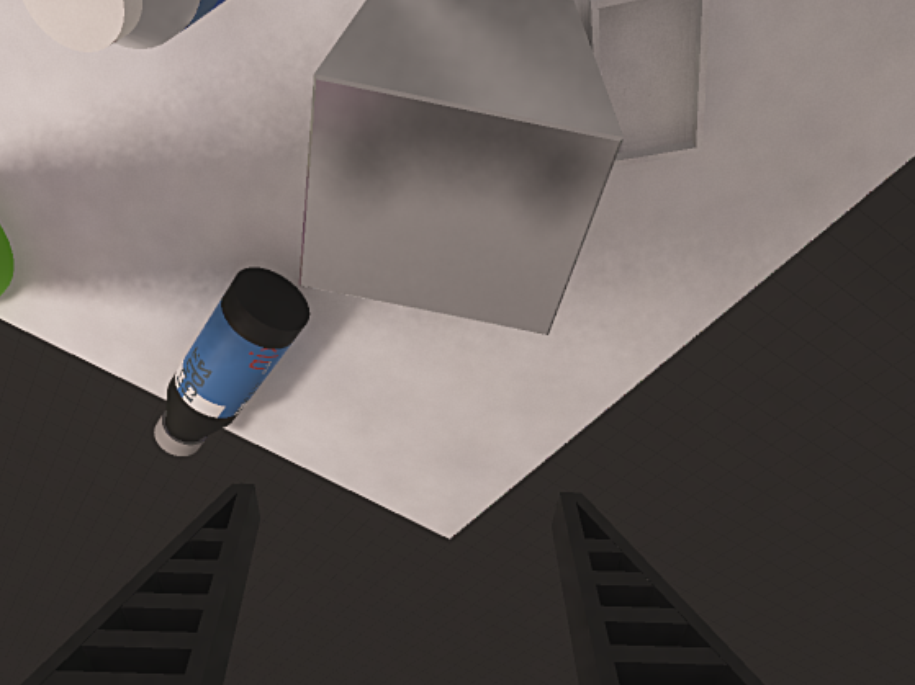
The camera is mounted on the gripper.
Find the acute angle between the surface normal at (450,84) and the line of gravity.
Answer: 90°
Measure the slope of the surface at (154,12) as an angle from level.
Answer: 66°
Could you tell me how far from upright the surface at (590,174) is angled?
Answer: 90°
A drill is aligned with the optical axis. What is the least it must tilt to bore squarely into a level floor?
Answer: 37°
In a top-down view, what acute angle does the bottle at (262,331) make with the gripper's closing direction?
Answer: 56°
